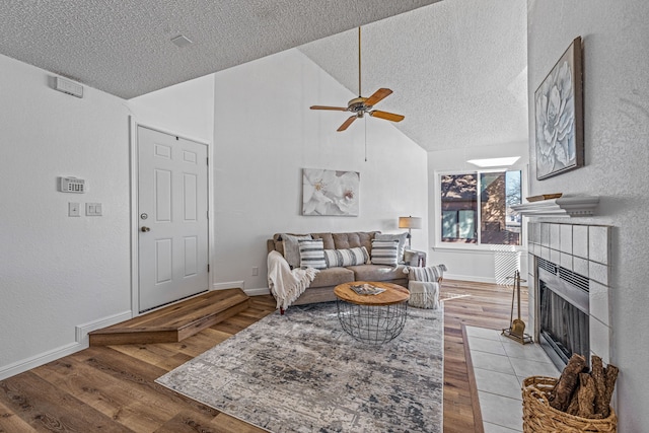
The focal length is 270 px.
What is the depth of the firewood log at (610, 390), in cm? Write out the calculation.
Edges: (607, 364), (607, 412)
True span ≈ 20.6 cm
Span in the image = 412 − 364 = 48 px
Depth = focal length × true span / span in the image = 270 × 20.6 / 48 = 115.9 cm
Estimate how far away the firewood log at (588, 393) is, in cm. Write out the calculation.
Edges: (583, 373), (589, 418)
True span ≈ 19.9 cm
Span in the image = √((589 − 583)² + (418 − 373)²) = 45 px
Depth = focal length × true span / span in the image = 270 × 19.9 / 45 = 119.4 cm
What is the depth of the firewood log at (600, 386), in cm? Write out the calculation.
Edges: (597, 356), (603, 417)
True span ≈ 27.4 cm
Span in the image = √((603 − 597)² + (417 − 356)²) = 61 px
Depth = focal length × true span / span in the image = 270 × 27.4 / 61 = 121.3 cm
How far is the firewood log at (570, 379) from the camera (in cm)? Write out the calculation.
Edges: (581, 355), (555, 408)
True span ≈ 27.8 cm
Span in the image = √((581 − 555)² + (408 − 355)²) = 59 px
Depth = focal length × true span / span in the image = 270 × 27.8 / 59 = 127.2 cm
